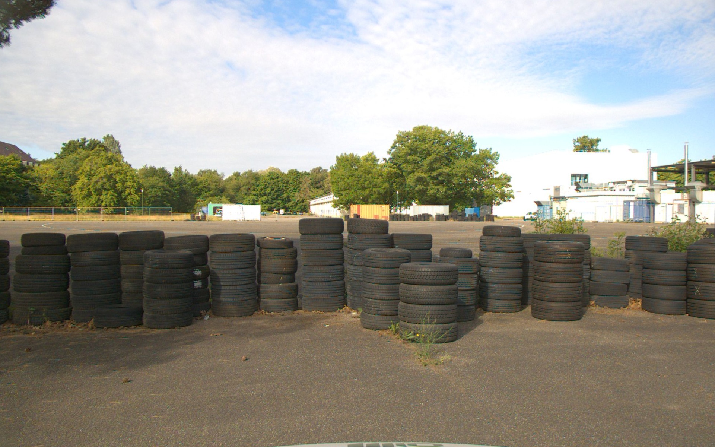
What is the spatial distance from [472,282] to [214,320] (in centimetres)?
356

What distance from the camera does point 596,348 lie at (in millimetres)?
6534

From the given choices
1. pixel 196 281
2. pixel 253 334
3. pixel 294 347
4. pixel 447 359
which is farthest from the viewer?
pixel 196 281

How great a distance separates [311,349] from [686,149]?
249ft

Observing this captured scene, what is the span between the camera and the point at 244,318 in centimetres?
830

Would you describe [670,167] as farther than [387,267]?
Yes

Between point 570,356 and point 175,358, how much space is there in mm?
4033

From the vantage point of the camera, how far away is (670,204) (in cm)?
7587

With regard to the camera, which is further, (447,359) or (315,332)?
(315,332)

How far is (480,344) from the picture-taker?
259 inches

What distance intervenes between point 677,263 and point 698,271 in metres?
0.31

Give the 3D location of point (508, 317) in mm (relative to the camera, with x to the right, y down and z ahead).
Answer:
(2006, 1280, 8304)

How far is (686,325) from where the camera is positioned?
8056 millimetres

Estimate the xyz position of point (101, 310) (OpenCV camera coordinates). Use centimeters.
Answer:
(-338, 111, 777)

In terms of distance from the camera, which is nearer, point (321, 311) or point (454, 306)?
point (454, 306)

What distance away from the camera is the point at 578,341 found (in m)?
6.86

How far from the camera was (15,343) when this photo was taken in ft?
22.9

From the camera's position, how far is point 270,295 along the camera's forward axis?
8616 mm

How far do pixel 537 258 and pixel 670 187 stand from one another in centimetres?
7961

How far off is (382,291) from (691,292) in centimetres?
504

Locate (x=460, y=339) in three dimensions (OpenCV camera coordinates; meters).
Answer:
(1.10, 1.31, 6.86)

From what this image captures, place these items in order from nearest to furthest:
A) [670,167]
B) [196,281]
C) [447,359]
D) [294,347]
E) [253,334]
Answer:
[447,359], [294,347], [253,334], [196,281], [670,167]

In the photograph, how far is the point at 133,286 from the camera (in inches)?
325
